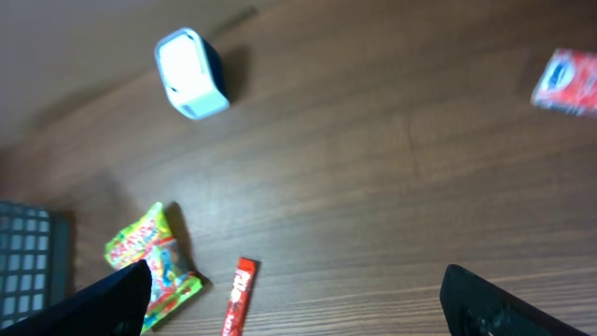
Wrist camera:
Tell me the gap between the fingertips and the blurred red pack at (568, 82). Around 0.379 metres
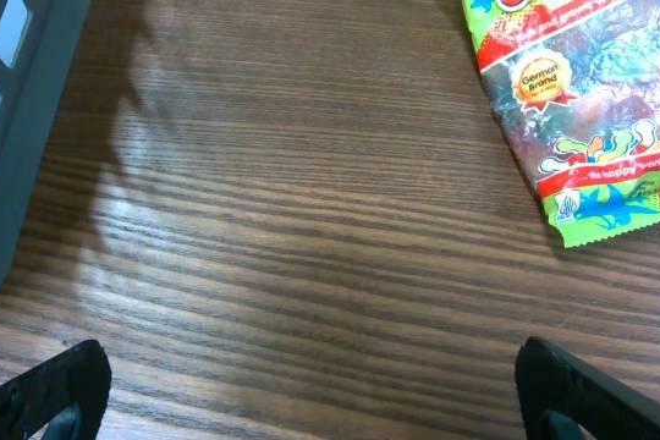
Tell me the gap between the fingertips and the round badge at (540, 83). Around 0.163 metres
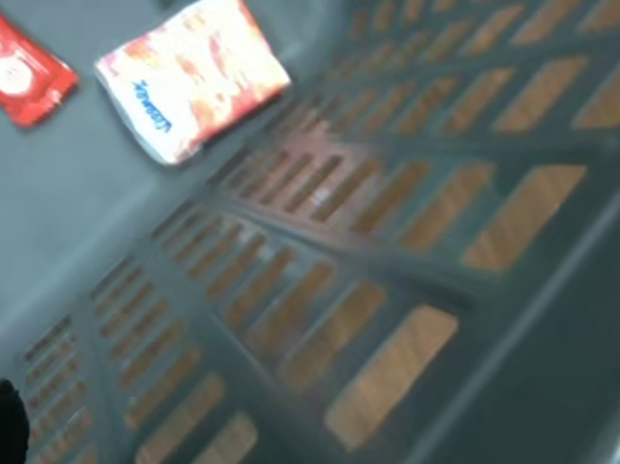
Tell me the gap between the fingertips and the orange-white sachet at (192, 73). Around 0.213 metres
